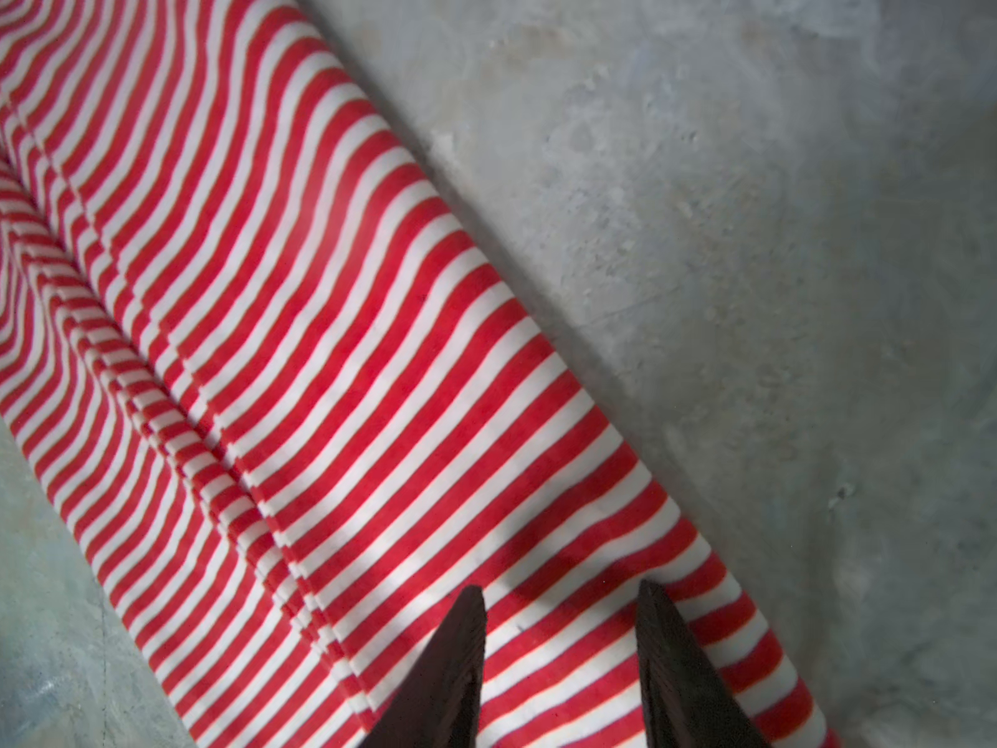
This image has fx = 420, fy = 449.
Relative to the gripper, where exactly is the red-striped cloth seen at (311, 434): left/right, above/below, ahead/behind? Reply in plain English. The fingertips need to go 6.6 cm to the left, 2.0 cm up and 3.5 cm forward.
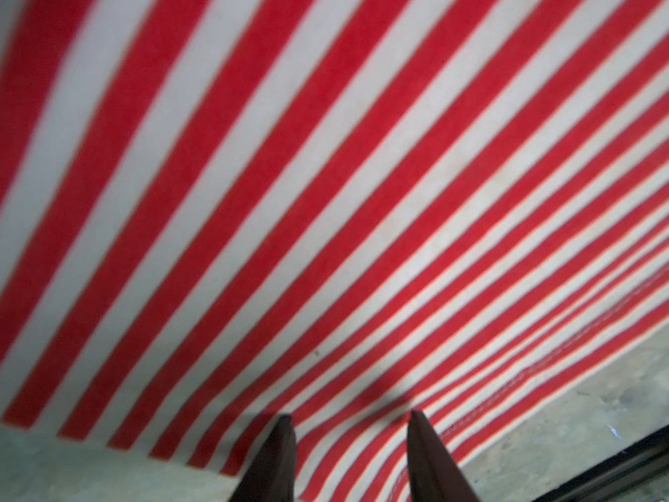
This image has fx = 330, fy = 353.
Relative to the gripper, where exactly is the red-striped fabric seen at (349, 178): left/right, above/below, ahead/behind? Reply in plain English. The fingertips need to go 0.0 cm to the right, 7.0 cm up and 0.5 cm back.
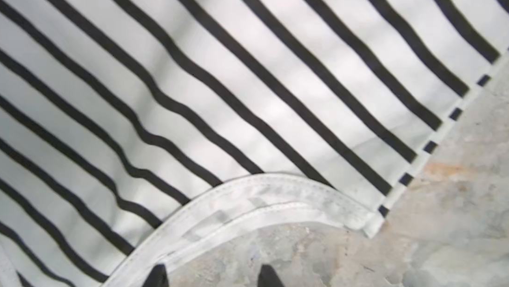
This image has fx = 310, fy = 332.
Relative to the gripper, where exactly is the striped cloth seen at (110, 13): left/right, above/below, ahead/behind? Reply in plain English. The fingertips need to go 4.3 cm to the left, 5.7 cm up and 8.0 cm forward.
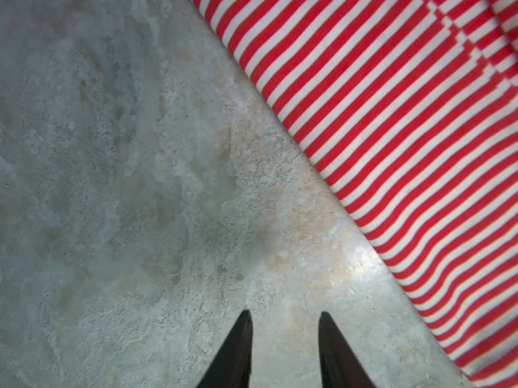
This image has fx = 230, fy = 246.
Relative to the gripper, where exactly is the red-striped cloth seen at (438, 91): left/right, above/below, ahead/behind? Reply in plain English. The fingertips need to go 8.0 cm to the right, 7.8 cm up and 6.3 cm forward.
